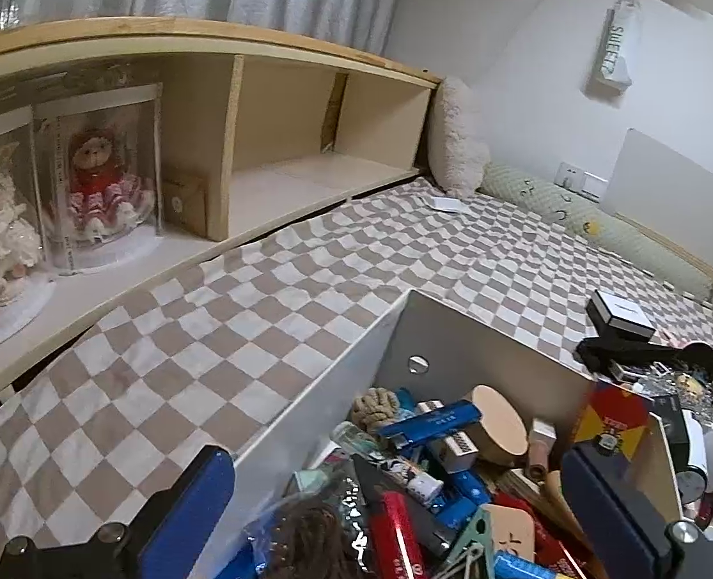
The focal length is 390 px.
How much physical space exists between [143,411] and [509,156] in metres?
1.293

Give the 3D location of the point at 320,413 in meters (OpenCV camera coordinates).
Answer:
(-0.023, 0.076, 0.234)

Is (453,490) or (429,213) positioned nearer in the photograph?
(453,490)

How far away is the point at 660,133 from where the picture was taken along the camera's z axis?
0.922 meters

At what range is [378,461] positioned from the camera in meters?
0.219

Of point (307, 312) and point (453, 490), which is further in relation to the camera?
point (307, 312)

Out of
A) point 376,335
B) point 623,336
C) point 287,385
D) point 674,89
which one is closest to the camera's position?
point 376,335

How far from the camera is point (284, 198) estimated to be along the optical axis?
0.699 metres

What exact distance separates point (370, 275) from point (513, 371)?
0.297 metres

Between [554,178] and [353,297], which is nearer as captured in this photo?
[353,297]

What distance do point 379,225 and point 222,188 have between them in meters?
0.335

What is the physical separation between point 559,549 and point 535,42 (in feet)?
4.516

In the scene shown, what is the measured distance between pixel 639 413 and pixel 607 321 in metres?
0.399

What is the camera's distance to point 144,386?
30.5cm

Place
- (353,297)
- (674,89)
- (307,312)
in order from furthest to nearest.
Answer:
(674,89) > (353,297) > (307,312)

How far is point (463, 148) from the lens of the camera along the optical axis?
989mm

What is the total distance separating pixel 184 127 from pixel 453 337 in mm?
412

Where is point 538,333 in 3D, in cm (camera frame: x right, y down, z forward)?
(28.4, 6.4, 56.6)

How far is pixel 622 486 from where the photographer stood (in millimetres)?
70

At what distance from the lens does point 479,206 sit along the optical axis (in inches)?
40.54

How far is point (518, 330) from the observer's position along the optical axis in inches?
22.07

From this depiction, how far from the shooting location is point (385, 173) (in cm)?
99.0

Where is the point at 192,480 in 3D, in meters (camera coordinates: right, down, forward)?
(-0.042, 0.046, 0.083)
